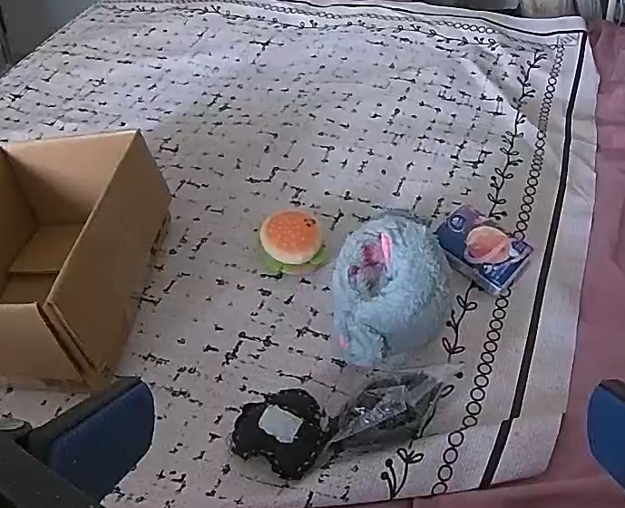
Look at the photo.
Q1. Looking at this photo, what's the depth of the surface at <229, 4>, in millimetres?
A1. 926

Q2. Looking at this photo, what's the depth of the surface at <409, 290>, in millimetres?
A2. 435

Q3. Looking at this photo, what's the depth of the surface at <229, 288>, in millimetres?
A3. 529

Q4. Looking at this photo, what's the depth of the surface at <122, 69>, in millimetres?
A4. 839

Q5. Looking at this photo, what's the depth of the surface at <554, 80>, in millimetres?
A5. 740

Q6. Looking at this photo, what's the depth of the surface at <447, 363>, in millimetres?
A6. 469

